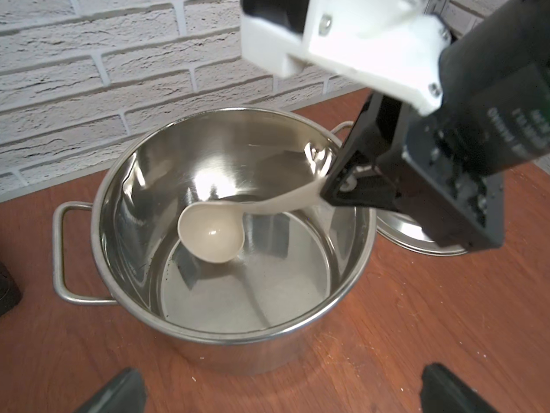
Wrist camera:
**Question:** Estimate how far the pot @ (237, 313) sits to the left or right of the gripper tips. Give it in inches.
**Answer:** 2.4in left

